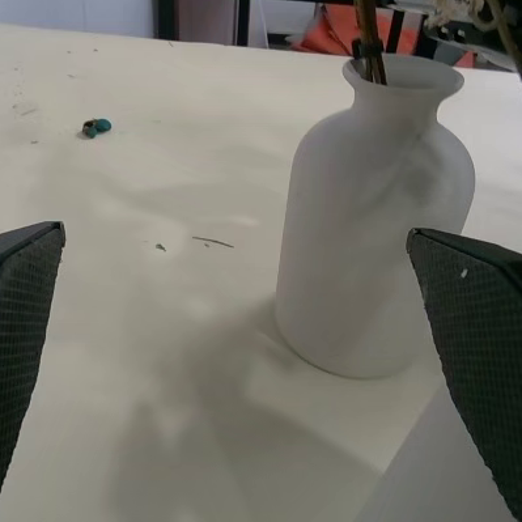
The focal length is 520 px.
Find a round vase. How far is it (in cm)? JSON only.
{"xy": [373, 232], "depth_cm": 21.4}
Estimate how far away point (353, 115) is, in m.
0.220
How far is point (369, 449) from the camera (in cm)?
21.5
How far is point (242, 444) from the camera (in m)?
0.220
